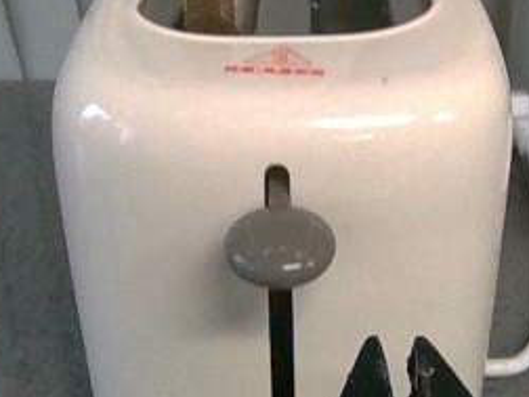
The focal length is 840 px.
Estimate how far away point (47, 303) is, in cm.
38.3
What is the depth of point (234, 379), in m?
0.225
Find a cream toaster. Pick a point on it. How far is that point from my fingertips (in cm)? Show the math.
Where the fingertips would meet: at (377, 350), depth ≈ 10.2 cm
Cream toaster: at (284, 192), depth ≈ 19.6 cm
Ahead = object depth − fingertip depth = 19.6 − 10.2 = 9.4 cm
Right of the fingertips ≈ -1.3 cm
Down from the fingertips ≈ -1.7 cm
Total distance = √(ahead² + right² + down²) = √(9.4² + (-1.3)² + (-1.7)²) = 9.6 cm
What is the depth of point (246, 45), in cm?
21.7
